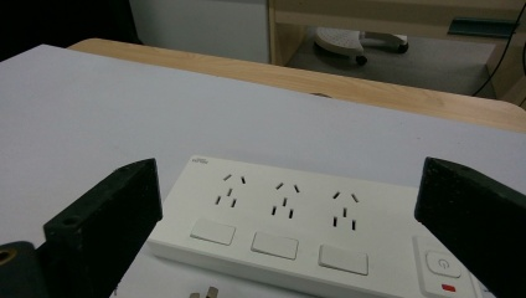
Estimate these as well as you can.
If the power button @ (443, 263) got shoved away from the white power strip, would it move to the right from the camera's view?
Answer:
yes
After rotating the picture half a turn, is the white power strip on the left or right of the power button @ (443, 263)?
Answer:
right
